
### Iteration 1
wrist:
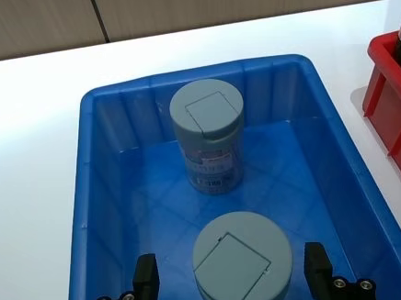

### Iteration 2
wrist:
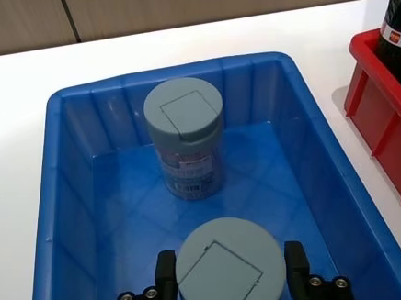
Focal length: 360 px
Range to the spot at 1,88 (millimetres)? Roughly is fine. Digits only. 367
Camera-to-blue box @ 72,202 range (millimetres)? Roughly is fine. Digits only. 219
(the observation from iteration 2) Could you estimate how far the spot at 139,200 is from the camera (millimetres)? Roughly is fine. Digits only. 270
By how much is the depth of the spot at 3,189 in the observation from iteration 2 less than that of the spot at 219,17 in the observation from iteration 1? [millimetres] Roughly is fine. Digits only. 134
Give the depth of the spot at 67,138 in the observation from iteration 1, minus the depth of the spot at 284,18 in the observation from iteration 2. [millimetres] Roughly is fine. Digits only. -79
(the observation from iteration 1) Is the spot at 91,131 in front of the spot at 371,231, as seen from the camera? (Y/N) N.
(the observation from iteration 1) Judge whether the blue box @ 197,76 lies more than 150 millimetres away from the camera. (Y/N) Y.
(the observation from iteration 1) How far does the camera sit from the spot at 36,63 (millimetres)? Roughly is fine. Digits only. 414
